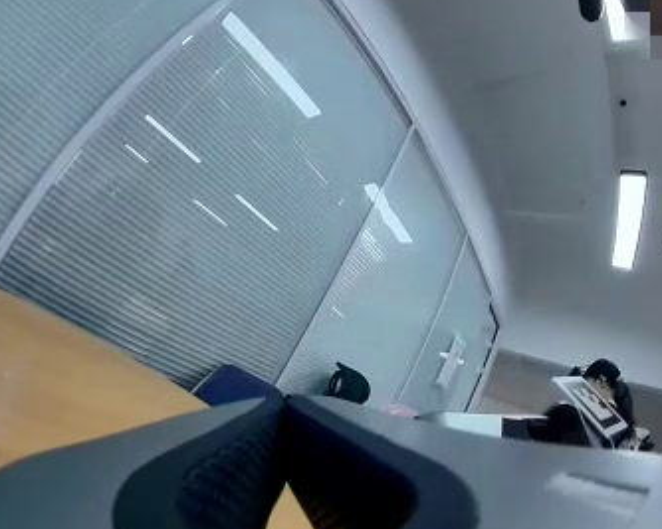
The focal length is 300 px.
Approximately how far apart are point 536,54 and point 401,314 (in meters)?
1.971

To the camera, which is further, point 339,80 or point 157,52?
point 339,80

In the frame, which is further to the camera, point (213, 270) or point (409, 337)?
point (409, 337)

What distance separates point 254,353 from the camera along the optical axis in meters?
1.119

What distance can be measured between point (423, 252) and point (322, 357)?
0.943 meters

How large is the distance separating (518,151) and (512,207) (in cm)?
61.0

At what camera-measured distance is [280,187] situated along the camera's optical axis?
109.5 centimetres

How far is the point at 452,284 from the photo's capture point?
2.260 m

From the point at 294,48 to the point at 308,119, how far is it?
30.8 centimetres

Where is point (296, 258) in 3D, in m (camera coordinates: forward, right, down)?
(1.194, -0.139, -0.024)

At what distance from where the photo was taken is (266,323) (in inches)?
44.83

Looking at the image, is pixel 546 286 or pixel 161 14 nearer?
pixel 161 14

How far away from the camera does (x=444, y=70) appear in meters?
1.904

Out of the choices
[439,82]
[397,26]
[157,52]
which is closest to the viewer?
[157,52]

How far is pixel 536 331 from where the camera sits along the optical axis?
3253 millimetres

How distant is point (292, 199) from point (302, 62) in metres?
0.583

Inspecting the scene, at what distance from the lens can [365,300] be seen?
153.4cm

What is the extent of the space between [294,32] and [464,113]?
5.440ft

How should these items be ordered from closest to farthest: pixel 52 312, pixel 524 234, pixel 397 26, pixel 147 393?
pixel 147 393, pixel 52 312, pixel 397 26, pixel 524 234

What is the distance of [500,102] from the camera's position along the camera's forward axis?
199.5 cm

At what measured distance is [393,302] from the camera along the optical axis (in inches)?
67.65

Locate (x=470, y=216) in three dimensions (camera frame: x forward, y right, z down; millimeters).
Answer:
(2336, 1135, -375)

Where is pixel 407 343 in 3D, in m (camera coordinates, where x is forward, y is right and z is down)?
(1.909, 0.497, 0.512)
